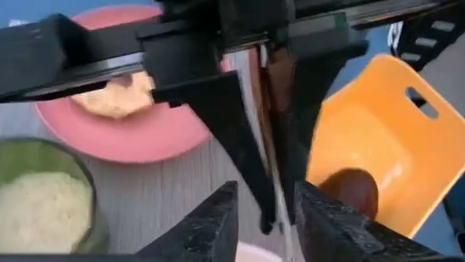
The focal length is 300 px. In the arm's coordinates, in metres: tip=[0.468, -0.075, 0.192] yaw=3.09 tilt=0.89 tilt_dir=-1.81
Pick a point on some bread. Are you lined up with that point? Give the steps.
Bread: at (114, 102)
Going straight down, the gripper lands at: (255, 214)
Gap right in the image ≈ -0.107 m
Gap up in the image ≈ 0.149 m
Image right, in the arm's axes = (cos(yaw), sin(yaw)) = (cos(3.09), sin(3.09)) = (-0.999, 0.052)
Image up, in the arm's axes = (-sin(yaw), cos(yaw)) = (-0.052, -0.999)
Move = gap right · image right + gap up · image up = -0.107 · (-0.999, 0.052) + 0.149 · (-0.052, -0.999) = (0.099, -0.154) m
Target = tip + move = (0.468, -0.075) + (0.099, -0.154) = (0.567, -0.229) m
Length of the move = √(0.099² + (-0.154)²) = 0.183 m
Lined up (within 0.02 m)? 0.183 ≥ 0.02, so no
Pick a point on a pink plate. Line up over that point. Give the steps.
Pink plate: at (159, 133)
Going straight down, the gripper lands at: (255, 214)
Gap right in the image ≈ -0.061 m
Gap up in the image ≈ 0.129 m
Image right, in the arm's axes = (cos(yaw), sin(yaw)) = (cos(3.09), sin(3.09)) = (-0.999, 0.052)
Image up, in the arm's axes = (-sin(yaw), cos(yaw)) = (-0.052, -0.999)
Move = gap right · image right + gap up · image up = -0.061 · (-0.999, 0.052) + 0.129 · (-0.052, -0.999) = (0.054, -0.132) m
Target = tip + move = (0.468, -0.075) + (0.054, -0.132) = (0.522, -0.207) m
Length of the move = √(0.054² + (-0.132)²) = 0.143 m
Lined up already (within 0.02 m)? 0.143 ≥ 0.02, so no
